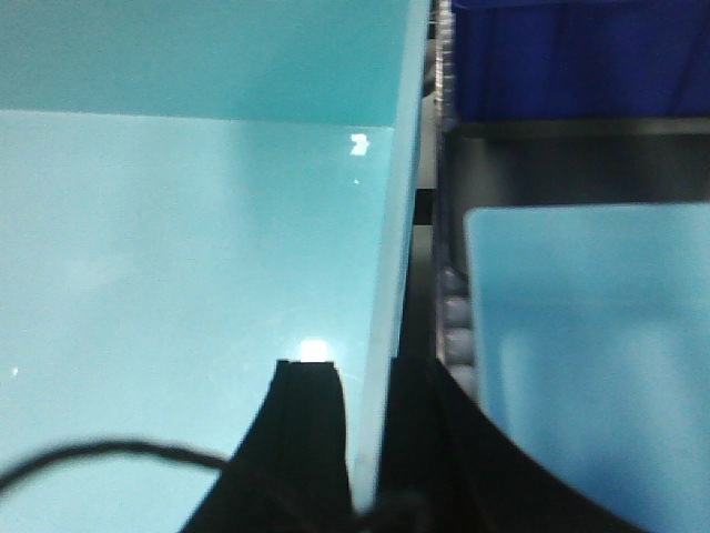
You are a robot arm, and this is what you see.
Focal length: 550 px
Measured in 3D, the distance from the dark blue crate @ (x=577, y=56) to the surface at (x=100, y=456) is 0.535 m.
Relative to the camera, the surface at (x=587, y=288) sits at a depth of 0.386 m.
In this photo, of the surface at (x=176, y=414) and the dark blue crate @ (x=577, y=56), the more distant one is the dark blue crate @ (x=577, y=56).
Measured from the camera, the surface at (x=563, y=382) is 0.363 m away.
